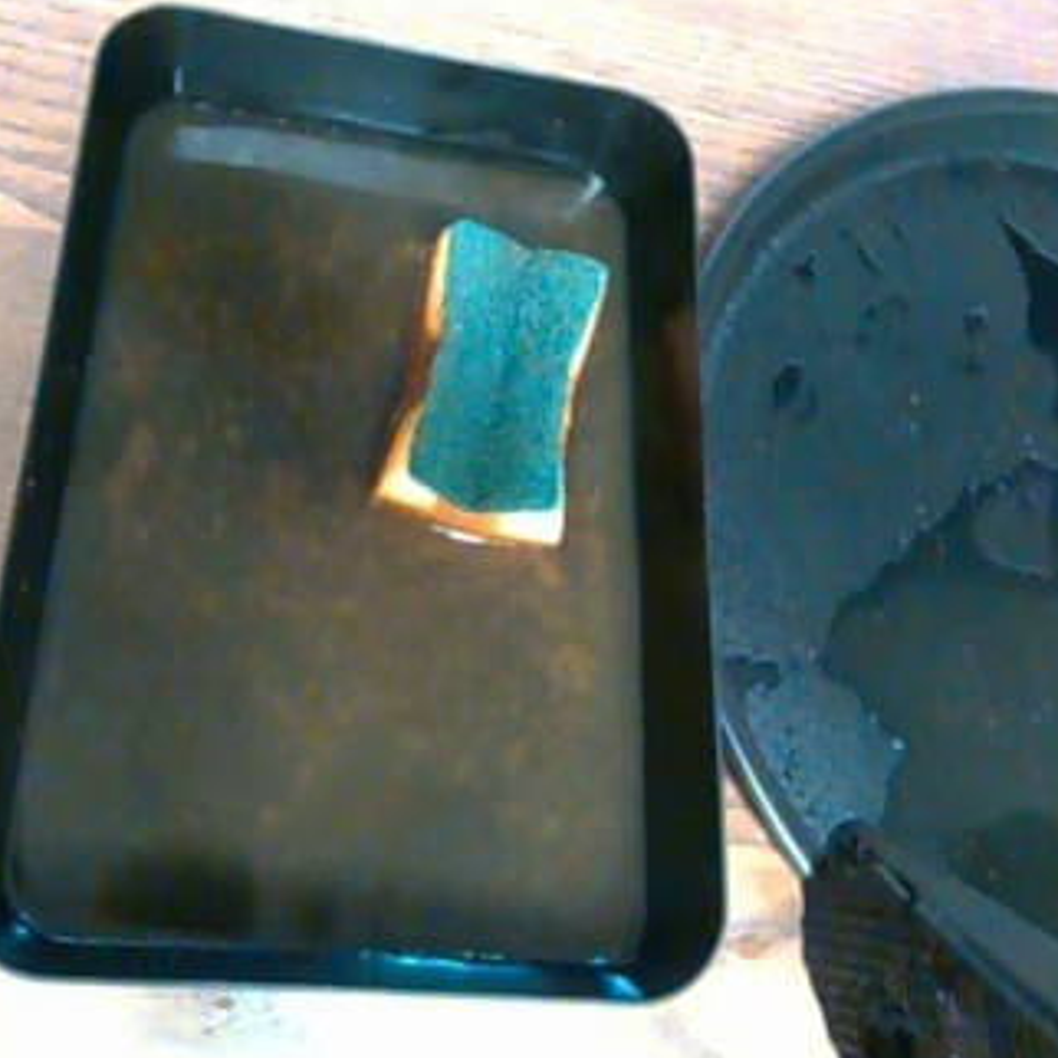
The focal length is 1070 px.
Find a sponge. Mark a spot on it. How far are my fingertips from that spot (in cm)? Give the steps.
Where the fingertips would meet: pixel (382, 879), depth ~ 9.5 cm
Sponge: pixel (474, 461), depth ~ 30.7 cm
Ahead = object depth - fingertip depth = 30.7 - 9.5 = 21.2 cm
Right of the fingertips ~ 2.4 cm
Down from the fingertips ~ -4.5 cm
Total distance = sqrt(ahead**2 + right**2 + down**2) = sqrt(21.2**2 + 2.4**2 + (-4.5)**2) = 21.8 cm
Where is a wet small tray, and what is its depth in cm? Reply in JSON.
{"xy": [343, 747], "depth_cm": 29.5}
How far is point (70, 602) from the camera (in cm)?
29.3
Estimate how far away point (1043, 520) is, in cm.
36.9
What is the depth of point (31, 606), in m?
0.280
